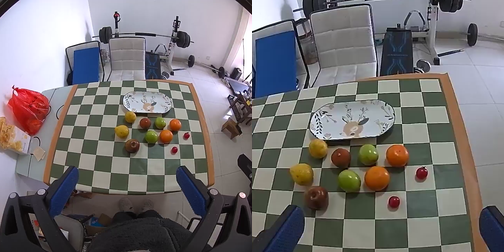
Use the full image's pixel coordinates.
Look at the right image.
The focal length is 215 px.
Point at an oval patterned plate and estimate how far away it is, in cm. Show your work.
Position in the image: (326, 115)
Endpoints: (309, 124), (395, 115)
Span in the image = sqrt((395 - 309)^2 + (124 - 115)^2) = 86 px
True span ≈ 28.5 cm
Distance = focal length * true span / span in the image = 215 * 28.5 / 86 = 71.2 cm
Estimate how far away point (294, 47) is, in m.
1.145
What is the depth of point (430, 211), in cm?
52.4
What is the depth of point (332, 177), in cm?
59.0
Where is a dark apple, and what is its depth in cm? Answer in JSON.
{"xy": [316, 198], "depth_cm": 49.8}
